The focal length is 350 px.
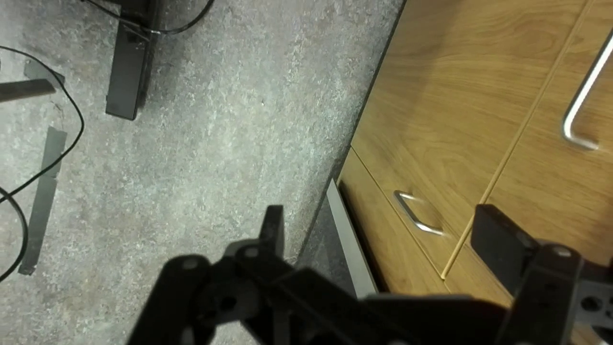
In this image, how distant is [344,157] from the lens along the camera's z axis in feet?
3.470

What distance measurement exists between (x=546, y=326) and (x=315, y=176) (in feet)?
3.274

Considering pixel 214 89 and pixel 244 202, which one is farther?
pixel 244 202

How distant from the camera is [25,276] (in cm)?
115.5

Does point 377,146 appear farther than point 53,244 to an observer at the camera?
No

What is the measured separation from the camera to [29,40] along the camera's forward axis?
92.3 cm

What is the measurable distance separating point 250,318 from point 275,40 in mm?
927

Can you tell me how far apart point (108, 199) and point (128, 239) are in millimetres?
145

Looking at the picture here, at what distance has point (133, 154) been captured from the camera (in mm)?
1033

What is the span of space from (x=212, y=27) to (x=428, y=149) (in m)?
0.700

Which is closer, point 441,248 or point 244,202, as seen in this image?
point 441,248

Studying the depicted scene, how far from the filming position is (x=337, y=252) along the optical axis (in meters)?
0.693

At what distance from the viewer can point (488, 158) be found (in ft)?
1.176

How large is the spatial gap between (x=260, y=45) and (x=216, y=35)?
12.0 cm

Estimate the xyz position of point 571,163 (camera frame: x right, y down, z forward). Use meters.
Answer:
(0.197, -0.007, 0.263)

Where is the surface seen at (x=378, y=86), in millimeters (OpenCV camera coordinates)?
(167, -207, 839)

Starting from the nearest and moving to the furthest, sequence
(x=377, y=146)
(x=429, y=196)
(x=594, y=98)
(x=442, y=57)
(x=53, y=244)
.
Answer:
(x=594, y=98)
(x=429, y=196)
(x=442, y=57)
(x=377, y=146)
(x=53, y=244)

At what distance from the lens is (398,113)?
25.55 inches

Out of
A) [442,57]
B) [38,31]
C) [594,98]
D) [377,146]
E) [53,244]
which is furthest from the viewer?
[53,244]

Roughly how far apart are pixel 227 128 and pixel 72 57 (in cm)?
44.2

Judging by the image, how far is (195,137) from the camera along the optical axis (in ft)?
3.350

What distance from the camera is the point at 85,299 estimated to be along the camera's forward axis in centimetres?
119.4

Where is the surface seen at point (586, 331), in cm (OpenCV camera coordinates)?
(17.8, 10.2, 22.5)
